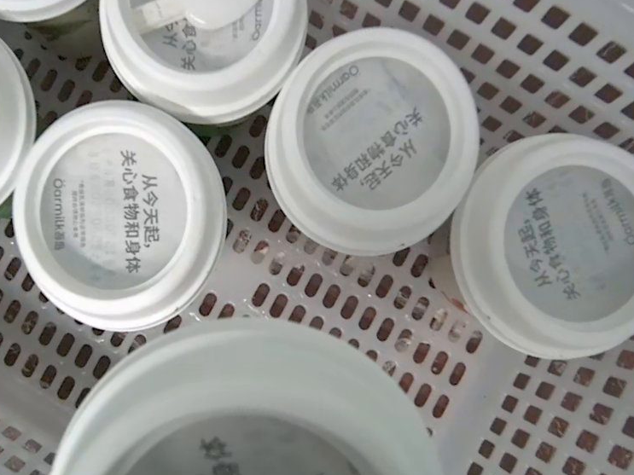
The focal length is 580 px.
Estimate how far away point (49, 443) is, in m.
0.251
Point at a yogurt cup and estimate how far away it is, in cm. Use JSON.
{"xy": [119, 197], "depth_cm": 19.5}
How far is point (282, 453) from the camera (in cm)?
9.2
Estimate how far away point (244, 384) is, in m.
0.089
